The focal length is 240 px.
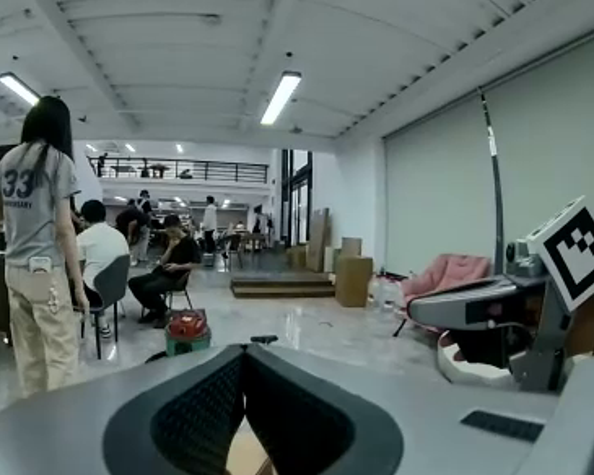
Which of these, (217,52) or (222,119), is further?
(222,119)

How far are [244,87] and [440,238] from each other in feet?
10.002

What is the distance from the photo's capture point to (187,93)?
2733 mm

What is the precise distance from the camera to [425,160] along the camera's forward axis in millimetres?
3118

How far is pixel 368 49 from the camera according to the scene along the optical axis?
2.164 meters

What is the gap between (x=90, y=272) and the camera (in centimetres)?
136.7

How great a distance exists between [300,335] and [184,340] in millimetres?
1346

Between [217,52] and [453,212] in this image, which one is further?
[453,212]

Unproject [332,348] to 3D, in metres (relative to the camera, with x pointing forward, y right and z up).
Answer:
(2.232, 0.356, -1.031)

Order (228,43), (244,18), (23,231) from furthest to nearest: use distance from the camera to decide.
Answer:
(228,43) → (244,18) → (23,231)

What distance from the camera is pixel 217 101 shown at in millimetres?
3018

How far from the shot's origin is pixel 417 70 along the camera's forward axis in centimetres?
247.2

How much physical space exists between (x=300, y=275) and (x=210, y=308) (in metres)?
1.978

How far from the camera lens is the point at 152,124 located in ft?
11.218

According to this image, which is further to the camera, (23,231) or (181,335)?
(181,335)

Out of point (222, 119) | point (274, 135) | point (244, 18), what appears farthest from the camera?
point (274, 135)

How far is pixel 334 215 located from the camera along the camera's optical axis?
480.6cm

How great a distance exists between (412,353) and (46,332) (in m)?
2.642

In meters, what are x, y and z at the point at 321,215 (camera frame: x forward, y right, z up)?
(4.885, 0.484, 0.428)

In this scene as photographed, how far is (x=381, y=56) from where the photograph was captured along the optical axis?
7.436 ft

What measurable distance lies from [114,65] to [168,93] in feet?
2.709

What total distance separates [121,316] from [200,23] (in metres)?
3.108

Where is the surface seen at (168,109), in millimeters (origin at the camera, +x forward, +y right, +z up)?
(3049, -1850, 1936)
